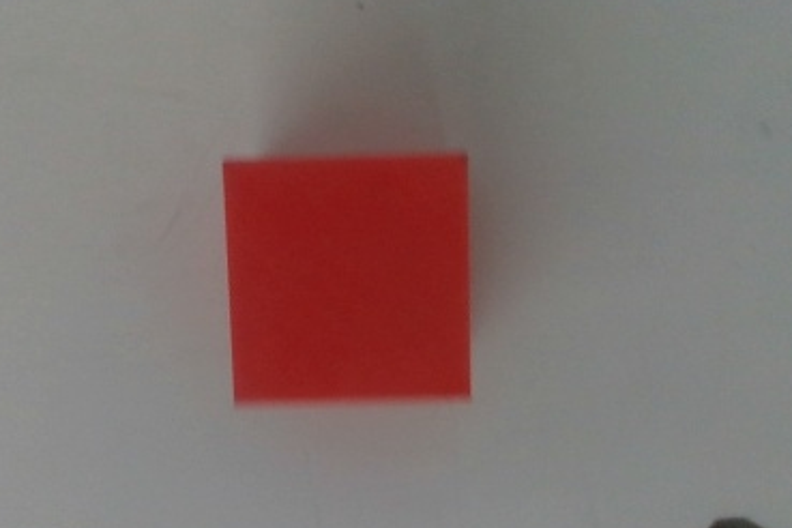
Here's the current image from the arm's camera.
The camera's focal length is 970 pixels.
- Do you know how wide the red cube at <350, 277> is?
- Roughly 0.047 meters.
